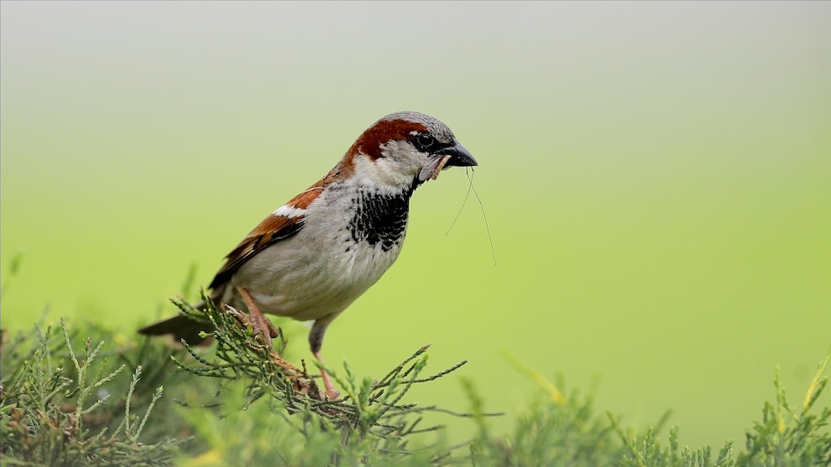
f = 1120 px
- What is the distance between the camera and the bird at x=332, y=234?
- It's roughly 16.1 inches from the lens.
